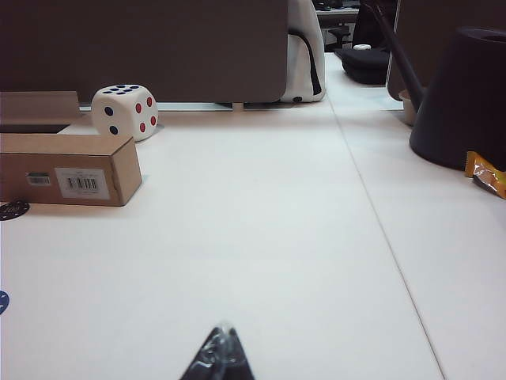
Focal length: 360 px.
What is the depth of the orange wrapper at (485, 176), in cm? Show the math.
Physical span ~ 2.9 cm
Edge pixels: (479, 186), (492, 166)
Span in pixels = sqrt((492 - 479)**2 + (186 - 166)**2) = 24 px
Depth = focal length * physical span / span in pixels = 360 * 2.9 / 24 = 43.5 cm
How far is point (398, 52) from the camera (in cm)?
60.6
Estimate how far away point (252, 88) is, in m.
0.729
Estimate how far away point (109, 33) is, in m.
0.681
